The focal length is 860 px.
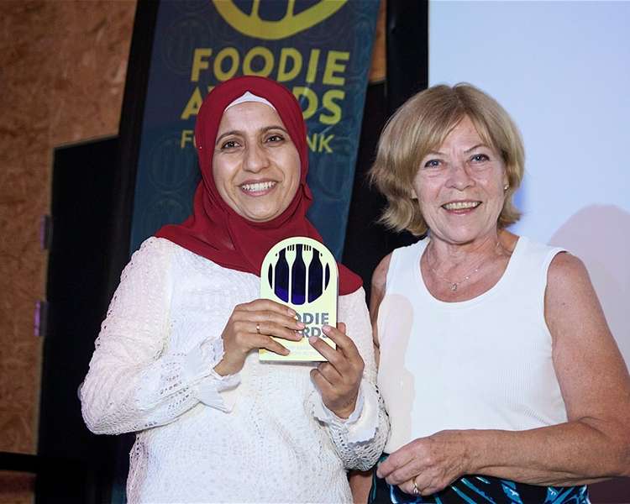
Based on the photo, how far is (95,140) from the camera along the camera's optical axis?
13.2 feet

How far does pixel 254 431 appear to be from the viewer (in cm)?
197

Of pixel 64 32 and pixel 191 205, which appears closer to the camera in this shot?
pixel 191 205

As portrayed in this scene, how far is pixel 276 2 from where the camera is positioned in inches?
125

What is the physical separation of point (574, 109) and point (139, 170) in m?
1.61

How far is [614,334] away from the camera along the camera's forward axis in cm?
262

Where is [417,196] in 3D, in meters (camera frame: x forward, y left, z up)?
(2.38, -0.28, 0.15)

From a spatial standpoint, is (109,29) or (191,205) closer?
(191,205)

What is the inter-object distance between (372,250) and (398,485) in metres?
1.31

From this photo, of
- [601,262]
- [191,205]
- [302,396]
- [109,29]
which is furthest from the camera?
[109,29]

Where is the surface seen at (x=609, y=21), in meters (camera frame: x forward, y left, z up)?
(2.72, -0.93, 0.73)

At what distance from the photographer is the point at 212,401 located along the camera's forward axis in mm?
1903

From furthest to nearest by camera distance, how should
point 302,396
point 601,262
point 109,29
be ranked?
point 109,29, point 601,262, point 302,396

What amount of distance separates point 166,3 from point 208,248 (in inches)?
63.2

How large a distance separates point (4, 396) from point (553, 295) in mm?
3047

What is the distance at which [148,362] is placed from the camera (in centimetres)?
198

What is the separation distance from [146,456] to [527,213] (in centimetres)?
144

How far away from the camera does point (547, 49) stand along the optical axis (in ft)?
9.20

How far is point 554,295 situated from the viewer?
2082mm

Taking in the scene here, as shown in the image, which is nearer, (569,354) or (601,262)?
(569,354)

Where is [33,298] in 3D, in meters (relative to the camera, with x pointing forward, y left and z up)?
(4.15, 1.36, -0.23)

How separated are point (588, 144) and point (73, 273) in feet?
8.02

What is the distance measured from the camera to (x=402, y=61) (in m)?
3.03
